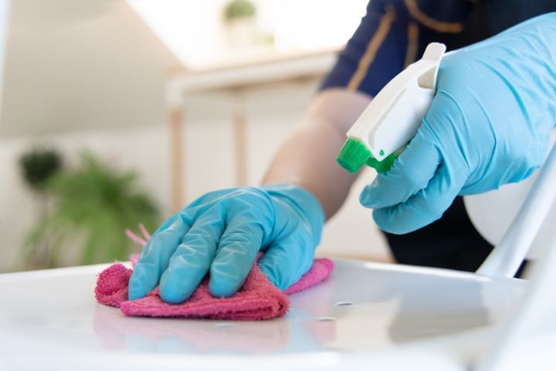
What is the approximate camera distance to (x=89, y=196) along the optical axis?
281 cm

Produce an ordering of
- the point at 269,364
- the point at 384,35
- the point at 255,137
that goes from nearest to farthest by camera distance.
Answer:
the point at 269,364
the point at 384,35
the point at 255,137

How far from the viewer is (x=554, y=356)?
0.28 meters

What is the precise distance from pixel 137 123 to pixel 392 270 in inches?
110

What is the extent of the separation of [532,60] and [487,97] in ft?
0.25

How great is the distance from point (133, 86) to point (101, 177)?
1.62 ft

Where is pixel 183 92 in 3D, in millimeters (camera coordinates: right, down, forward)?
(-406, -399, 2432)

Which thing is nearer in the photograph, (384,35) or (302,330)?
(302,330)

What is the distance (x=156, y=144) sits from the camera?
3.15 meters

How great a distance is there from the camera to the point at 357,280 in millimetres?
510

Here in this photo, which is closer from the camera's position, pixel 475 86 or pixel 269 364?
pixel 269 364

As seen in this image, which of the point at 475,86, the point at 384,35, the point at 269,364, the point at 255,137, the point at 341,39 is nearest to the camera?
the point at 269,364

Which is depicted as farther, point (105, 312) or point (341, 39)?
point (341, 39)

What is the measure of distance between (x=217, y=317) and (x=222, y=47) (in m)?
2.51

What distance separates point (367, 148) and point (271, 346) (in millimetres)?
157

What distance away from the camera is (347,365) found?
24 centimetres

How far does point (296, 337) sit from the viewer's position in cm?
29

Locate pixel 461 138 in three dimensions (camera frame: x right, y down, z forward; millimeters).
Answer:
(142, -36, 440)

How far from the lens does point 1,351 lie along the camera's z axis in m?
0.28

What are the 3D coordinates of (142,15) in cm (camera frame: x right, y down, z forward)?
(-60, -75, 251)

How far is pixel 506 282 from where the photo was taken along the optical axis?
0.46 metres

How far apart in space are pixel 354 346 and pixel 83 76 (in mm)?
2928

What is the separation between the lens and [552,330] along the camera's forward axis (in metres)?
0.29
